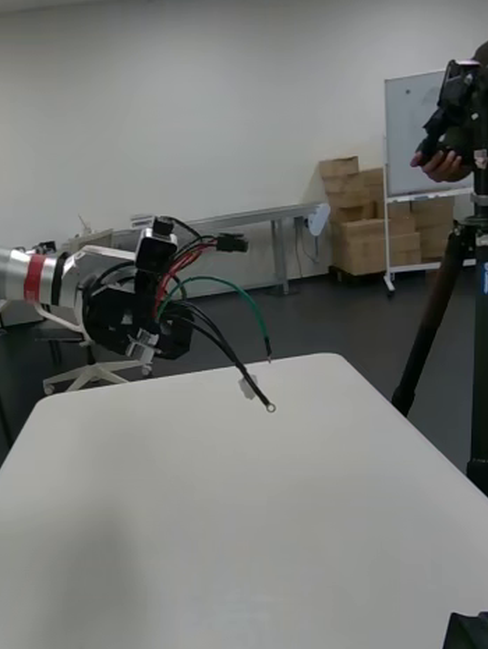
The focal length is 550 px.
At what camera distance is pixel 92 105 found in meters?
4.74

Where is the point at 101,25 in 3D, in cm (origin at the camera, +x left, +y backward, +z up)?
(119.7, -465.4, 249.4)

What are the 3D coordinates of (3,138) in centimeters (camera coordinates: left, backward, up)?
(206.7, -467.3, 159.9)

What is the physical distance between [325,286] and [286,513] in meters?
4.77

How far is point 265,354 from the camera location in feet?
12.15

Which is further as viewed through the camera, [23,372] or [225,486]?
[23,372]

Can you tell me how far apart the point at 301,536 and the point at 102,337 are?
0.34 metres

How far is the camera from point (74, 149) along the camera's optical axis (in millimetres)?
4781

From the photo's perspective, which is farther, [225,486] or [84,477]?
[84,477]

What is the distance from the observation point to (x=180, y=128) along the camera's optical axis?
489.2 centimetres

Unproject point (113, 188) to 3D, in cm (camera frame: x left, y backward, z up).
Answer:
(116.1, -489.4, 120.4)

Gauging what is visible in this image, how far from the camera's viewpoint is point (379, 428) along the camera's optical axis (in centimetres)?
92.1

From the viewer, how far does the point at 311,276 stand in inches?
213.00

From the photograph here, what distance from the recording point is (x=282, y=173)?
16.706 feet

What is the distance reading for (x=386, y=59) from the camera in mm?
5061

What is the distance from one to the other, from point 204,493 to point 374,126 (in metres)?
4.96

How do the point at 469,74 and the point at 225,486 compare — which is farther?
the point at 469,74

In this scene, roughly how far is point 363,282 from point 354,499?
4.77 metres

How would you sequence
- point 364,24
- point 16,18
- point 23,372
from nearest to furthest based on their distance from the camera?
1. point 23,372
2. point 16,18
3. point 364,24

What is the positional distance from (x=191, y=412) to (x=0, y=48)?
4679 mm

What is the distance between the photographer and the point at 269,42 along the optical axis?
488.9 centimetres

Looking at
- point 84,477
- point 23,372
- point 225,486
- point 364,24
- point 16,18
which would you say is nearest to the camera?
point 225,486

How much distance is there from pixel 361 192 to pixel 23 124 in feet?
9.90
